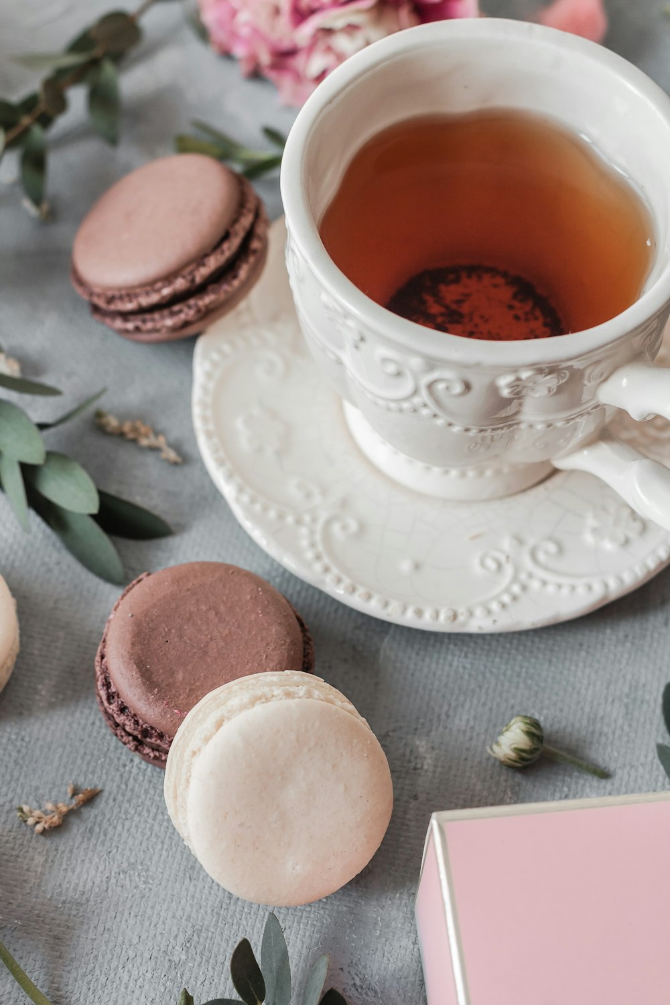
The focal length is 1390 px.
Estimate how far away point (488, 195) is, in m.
0.309
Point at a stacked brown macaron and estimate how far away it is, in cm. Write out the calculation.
Position in the image: (190, 646)
Edge pixels: (98, 703), (279, 592)
Apparent size = √((279 - 98)² + (703 - 592)²) = 212 px
True size ≈ 4.3 cm
Distance = focal length · true size / apparent size = 1390 · 4.3 / 212 = 28.2 cm
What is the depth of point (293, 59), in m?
0.350
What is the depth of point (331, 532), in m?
0.298
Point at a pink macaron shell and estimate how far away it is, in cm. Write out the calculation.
Position in the image: (155, 222)
Edge pixels: (76, 273), (233, 172)
Apparent size = √((233 - 76)² + (273 - 172)²) = 187 px
True size ≈ 4.2 cm
Distance = focal length · true size / apparent size = 1390 · 4.2 / 187 = 31.2 cm
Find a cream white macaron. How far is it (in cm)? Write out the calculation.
Position in the image: (279, 787)
Edge pixels: (223, 687), (333, 890)
Apparent size = √((333 - 223)² + (890 - 687)²) = 231 px
True size ≈ 4.4 cm
Distance = focal length · true size / apparent size = 1390 · 4.4 / 231 = 26.5 cm
